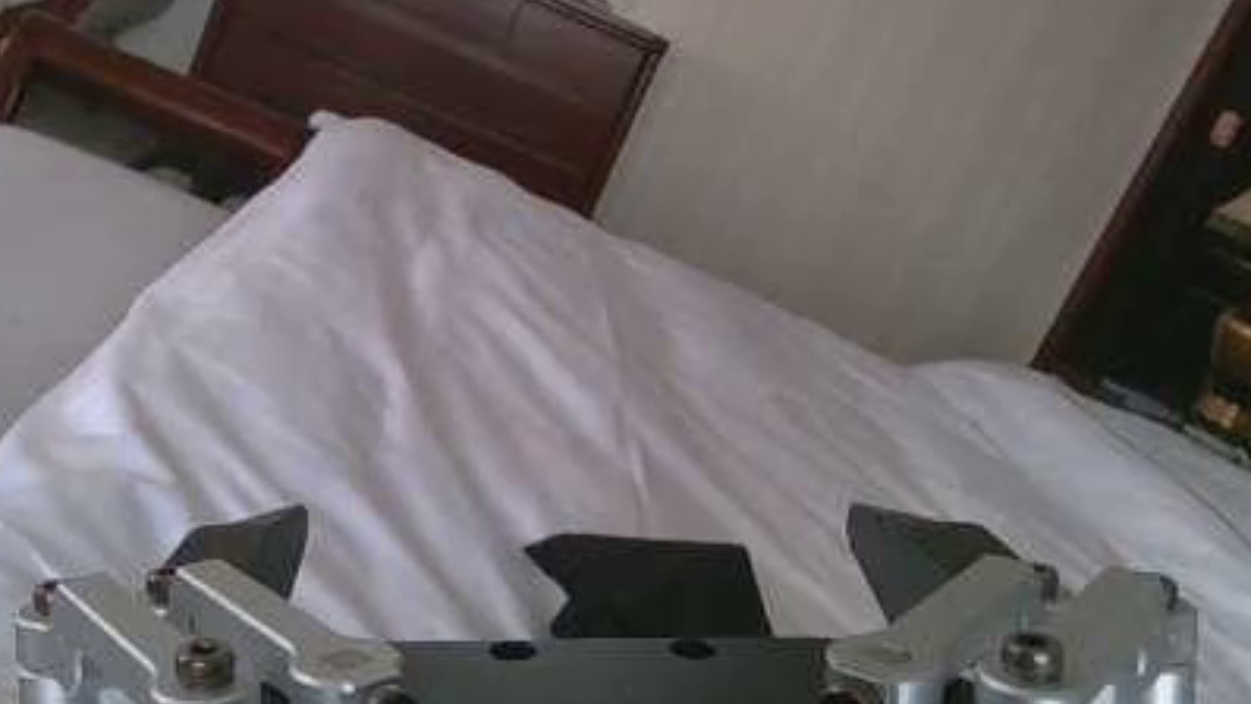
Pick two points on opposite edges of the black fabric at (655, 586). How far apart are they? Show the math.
Real size ~ 11.6 cm
Opposite edges: (561, 586), (755, 586)
Size in the image = 755 - 561 = 194 px
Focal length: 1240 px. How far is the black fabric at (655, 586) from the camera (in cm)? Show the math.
Depth = focal length * real size / size in the image = 1240 * 11.6 / 194 = 74.1 cm
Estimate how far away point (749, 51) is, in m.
3.728
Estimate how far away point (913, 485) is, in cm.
126.8
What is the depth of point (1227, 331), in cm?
263.4
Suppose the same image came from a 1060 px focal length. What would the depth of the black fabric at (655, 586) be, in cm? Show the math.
Depth = focal length * real size / size in the image = 1060 * 11.6 / 194 = 63.4 cm
